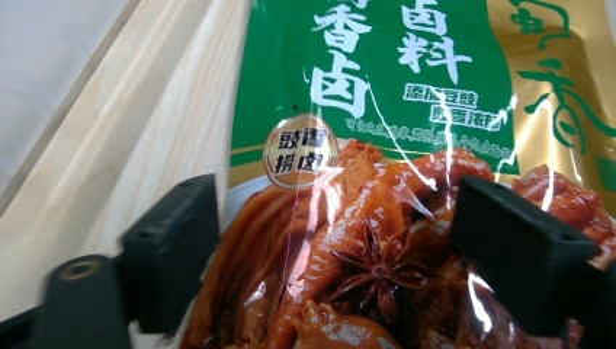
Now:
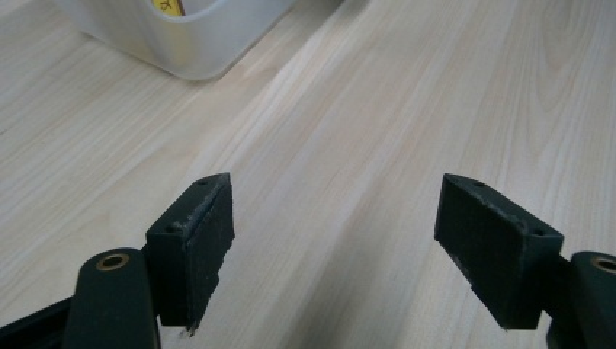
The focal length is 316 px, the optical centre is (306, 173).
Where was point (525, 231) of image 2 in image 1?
on the gripper
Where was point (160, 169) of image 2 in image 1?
out of view
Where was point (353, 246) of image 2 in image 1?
out of view
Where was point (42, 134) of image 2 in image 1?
out of view
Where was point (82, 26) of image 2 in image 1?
out of view
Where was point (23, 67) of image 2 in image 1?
out of view
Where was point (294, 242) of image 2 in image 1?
out of view
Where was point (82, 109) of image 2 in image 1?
out of view
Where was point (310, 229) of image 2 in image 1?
out of view
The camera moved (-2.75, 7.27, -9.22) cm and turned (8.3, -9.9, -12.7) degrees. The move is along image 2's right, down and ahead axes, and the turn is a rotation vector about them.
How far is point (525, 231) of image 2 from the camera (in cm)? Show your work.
Match in image 1: it moves with the camera, so can't triangulate
Depth ≈ 6.6 cm
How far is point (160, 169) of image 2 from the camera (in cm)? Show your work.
Match in image 1: out of view, so can't triangulate
Depth ≈ 17.0 cm
